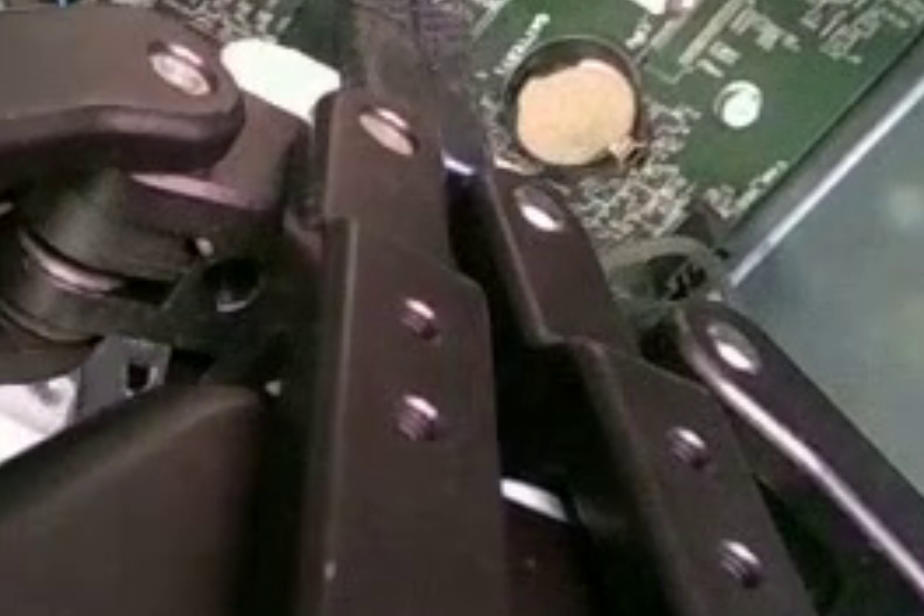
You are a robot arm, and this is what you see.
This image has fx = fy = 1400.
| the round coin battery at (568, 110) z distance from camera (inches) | 8.9 |
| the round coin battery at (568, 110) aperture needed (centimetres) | 2.2 |
